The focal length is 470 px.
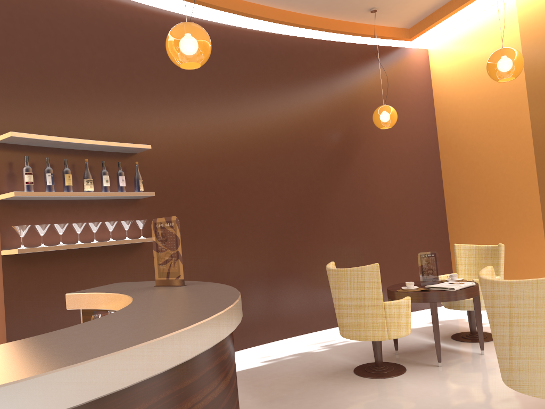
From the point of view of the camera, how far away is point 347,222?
6.10 metres

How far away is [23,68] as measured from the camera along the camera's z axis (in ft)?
12.7

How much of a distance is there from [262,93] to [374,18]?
1.88 m

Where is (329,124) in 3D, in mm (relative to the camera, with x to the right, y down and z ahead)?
(734, -1030, 6112)

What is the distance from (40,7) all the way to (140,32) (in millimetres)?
982

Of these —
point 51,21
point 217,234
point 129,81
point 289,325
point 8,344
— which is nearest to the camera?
point 8,344

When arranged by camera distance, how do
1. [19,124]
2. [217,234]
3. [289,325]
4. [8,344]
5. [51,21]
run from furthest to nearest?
1. [289,325]
2. [217,234]
3. [51,21]
4. [19,124]
5. [8,344]

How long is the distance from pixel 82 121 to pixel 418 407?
11.9 ft

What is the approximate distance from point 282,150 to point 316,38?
68.5 inches

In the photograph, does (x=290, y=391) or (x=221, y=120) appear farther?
(x=221, y=120)

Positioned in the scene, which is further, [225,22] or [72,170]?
[225,22]

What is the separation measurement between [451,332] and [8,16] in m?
5.45

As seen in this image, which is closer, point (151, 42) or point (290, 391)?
point (290, 391)

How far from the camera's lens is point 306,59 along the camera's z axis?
604 centimetres

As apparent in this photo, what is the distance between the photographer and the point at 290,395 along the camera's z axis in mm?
3919

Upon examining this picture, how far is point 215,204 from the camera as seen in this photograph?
5.16 meters

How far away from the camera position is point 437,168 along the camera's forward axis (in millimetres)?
6775

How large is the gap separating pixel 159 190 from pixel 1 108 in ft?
5.13

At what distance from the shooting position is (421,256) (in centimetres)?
480

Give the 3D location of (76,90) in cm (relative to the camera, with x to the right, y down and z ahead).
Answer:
(-175, -102, 422)

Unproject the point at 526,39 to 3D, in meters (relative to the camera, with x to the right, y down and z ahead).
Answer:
(2.90, -1.88, 5.40)

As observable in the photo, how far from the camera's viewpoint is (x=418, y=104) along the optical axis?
6.75 metres

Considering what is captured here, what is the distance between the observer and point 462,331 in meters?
5.51
